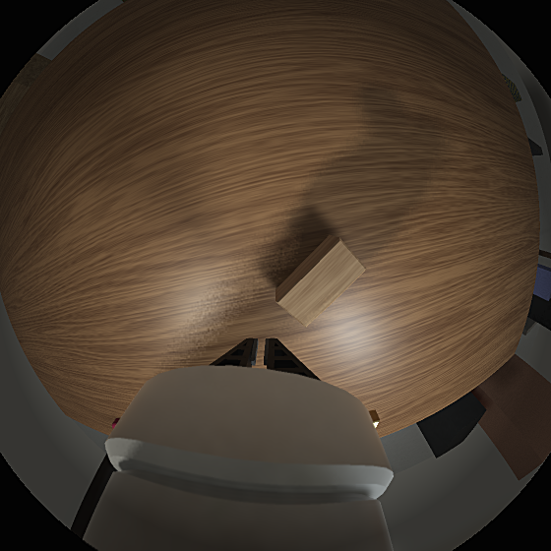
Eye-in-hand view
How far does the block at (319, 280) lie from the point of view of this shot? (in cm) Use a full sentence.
Measured from the camera, the block at (319, 280) is 14.9 cm away.

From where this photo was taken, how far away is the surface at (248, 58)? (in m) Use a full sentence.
Seen from the camera, the surface at (248, 58) lies at a depth of 0.120 m.

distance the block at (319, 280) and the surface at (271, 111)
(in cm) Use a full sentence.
A straight line from the block at (319, 280) to the surface at (271, 111) would be 15.4 cm long.

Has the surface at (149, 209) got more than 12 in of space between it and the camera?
No.

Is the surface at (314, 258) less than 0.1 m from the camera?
No.

